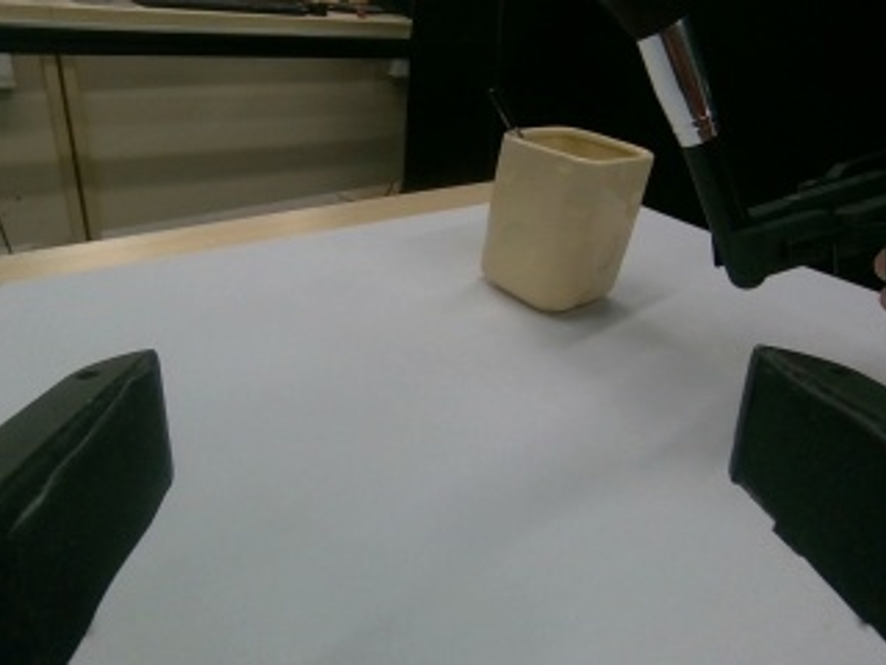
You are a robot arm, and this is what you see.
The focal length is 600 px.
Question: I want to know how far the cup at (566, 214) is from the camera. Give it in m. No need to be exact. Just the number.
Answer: 0.38

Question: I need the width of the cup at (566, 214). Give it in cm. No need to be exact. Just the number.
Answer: 10

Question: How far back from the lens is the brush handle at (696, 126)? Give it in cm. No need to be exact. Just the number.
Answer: 25

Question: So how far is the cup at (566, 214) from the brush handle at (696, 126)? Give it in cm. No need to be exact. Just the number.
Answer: 12

